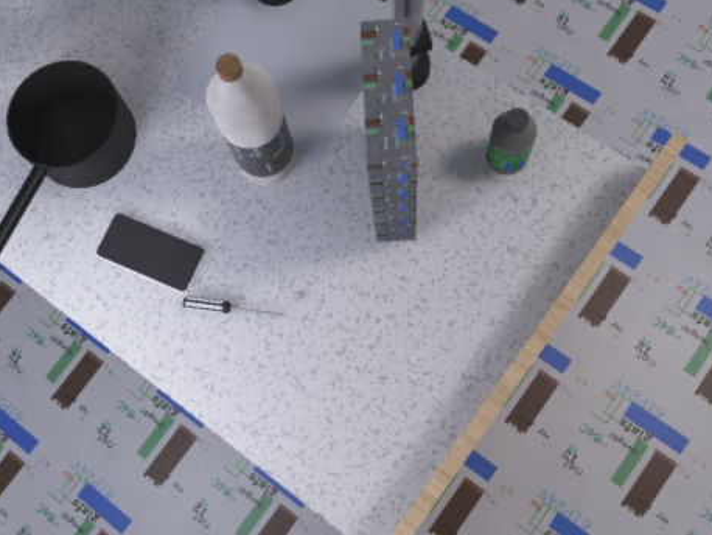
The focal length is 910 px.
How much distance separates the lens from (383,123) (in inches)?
40.40

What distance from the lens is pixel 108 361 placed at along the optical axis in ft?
6.537

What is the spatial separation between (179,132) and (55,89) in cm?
20.5

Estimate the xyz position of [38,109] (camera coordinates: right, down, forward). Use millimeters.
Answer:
(-490, -244, 1375)

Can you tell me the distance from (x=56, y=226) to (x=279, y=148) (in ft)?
1.240

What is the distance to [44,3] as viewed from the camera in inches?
56.96

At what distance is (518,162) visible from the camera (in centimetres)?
128.6

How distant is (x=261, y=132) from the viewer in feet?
3.818

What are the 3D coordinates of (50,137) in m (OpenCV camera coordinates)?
(-0.474, -0.201, 1.385)

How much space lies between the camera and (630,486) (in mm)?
1873

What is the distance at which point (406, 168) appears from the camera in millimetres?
1024

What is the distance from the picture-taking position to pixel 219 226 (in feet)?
4.392

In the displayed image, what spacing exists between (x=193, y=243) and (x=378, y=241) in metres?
0.270

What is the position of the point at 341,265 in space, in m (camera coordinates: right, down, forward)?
(-0.022, -0.004, 1.314)

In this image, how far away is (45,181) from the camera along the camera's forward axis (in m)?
1.372
